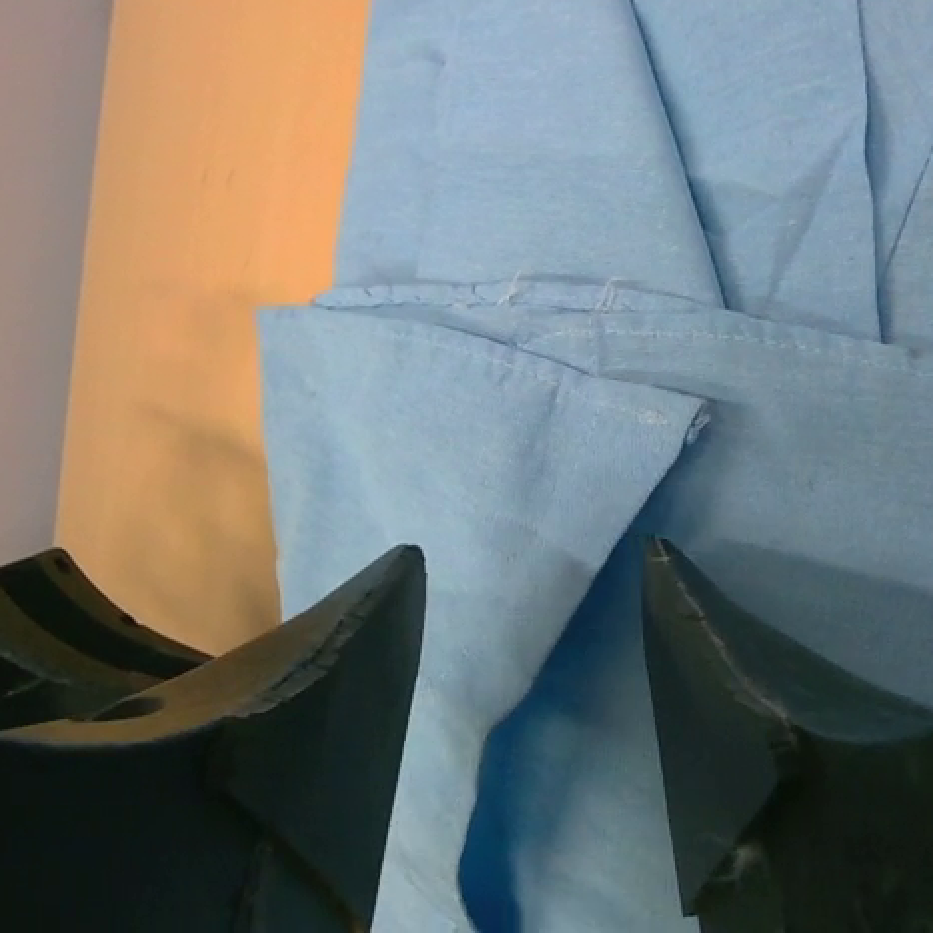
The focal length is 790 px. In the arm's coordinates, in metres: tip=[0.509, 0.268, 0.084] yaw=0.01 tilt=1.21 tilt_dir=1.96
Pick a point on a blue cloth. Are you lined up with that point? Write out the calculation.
Blue cloth: at (788, 274)
Going straight down, the gripper lands at: (605, 564)
Error right in the picture ~ 0.037 m
Error up in the picture ~ 0.057 m
Picture right, in the arm's axes = (cos(yaw), sin(yaw)) = (cos(0.01), sin(0.01)) = (1.000, 0.010)
Picture up, in the arm's axes = (-sin(yaw), cos(yaw)) = (-0.010, 1.000)
Move = error right * picture right + error up * picture up = 0.037 * (1.000, 0.010) + 0.057 * (-0.010, 1.000) = (0.036, 0.057) m
New position = tip + move = (0.509, 0.268) + (0.036, 0.057) = (0.545, 0.325) m
Distance to move = sqrt(0.036**2 + 0.057**2) = 0.067 m
Lined up (within 0.02 m)? 0.067 >= 0.02, so no
